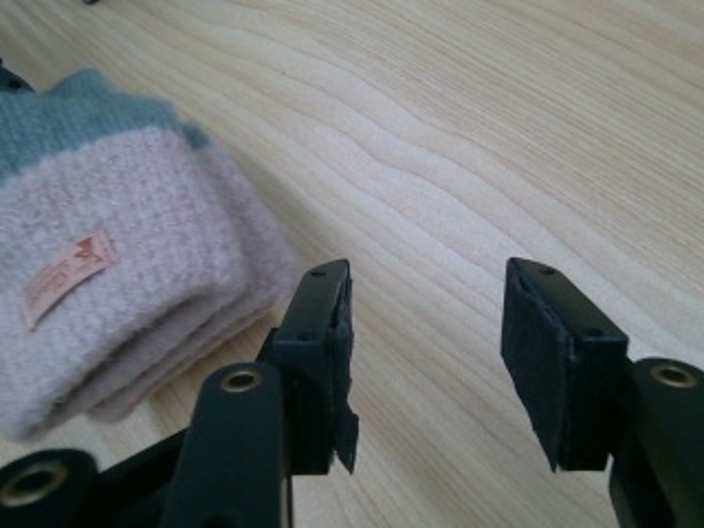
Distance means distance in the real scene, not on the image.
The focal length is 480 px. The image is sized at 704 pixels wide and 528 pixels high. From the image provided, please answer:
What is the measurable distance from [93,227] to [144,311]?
26 mm

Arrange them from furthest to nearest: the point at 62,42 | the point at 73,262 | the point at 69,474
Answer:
the point at 62,42, the point at 73,262, the point at 69,474

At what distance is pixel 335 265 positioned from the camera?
4.18 inches

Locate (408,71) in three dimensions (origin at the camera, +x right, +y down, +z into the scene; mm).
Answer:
(26, -89, 220)

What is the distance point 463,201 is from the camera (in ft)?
0.619

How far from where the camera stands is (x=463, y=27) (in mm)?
228

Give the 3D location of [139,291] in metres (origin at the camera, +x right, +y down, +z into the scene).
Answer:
(-0.052, 0.007, 0.122)

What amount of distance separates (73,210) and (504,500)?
0.484 feet

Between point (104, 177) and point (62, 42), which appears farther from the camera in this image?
point (62, 42)

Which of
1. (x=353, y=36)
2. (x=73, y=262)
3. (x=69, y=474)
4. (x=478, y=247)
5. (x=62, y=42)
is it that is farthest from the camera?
(x=62, y=42)

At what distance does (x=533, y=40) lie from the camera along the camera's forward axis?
0.218m

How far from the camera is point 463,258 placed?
179mm

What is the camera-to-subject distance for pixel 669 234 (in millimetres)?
171

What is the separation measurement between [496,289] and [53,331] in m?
0.135

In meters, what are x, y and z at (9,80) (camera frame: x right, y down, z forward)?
(-0.100, -0.054, 0.148)

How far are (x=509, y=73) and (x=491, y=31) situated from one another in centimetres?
2.8

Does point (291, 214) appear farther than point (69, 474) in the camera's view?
Yes

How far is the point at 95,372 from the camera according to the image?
0.428 feet

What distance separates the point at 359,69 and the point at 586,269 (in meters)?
0.136

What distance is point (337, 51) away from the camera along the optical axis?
9.11 inches

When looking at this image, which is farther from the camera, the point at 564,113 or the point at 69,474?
the point at 564,113

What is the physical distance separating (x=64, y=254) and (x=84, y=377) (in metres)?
0.032

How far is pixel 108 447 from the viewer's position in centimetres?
16.8
